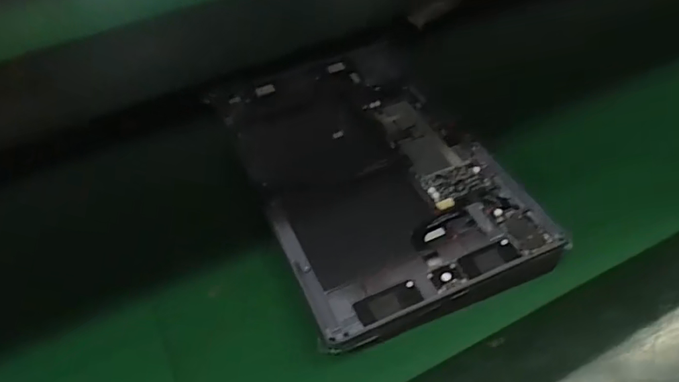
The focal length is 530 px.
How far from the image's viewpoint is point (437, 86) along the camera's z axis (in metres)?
0.442

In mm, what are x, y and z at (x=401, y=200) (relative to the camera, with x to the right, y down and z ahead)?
(43, 6, 367)

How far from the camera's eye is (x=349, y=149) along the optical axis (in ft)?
1.330

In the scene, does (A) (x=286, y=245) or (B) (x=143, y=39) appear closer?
(A) (x=286, y=245)

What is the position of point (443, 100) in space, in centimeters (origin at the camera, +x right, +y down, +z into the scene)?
(8.5, -7.4, 43.0)

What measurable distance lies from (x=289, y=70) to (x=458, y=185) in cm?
19.6

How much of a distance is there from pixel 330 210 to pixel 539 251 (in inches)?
5.44

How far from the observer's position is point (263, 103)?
44.5 cm

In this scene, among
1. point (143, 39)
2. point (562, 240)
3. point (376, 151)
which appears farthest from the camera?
point (143, 39)

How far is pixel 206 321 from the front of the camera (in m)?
0.339

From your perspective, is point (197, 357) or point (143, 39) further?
point (143, 39)

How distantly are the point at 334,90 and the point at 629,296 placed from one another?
0.270 meters

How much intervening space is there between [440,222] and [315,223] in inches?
3.31

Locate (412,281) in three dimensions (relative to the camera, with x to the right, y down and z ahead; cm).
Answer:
(4.5, 5.5, 32.0)

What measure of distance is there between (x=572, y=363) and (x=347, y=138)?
0.221 meters

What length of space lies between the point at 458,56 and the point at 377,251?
0.229m

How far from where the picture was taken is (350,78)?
0.460m

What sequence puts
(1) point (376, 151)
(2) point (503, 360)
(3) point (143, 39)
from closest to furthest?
(2) point (503, 360) → (1) point (376, 151) → (3) point (143, 39)

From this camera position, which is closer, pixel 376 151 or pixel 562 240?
pixel 562 240

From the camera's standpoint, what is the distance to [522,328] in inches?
12.21

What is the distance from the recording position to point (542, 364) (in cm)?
29.4

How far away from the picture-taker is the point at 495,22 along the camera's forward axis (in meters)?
0.528

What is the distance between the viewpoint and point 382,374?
29.9 centimetres
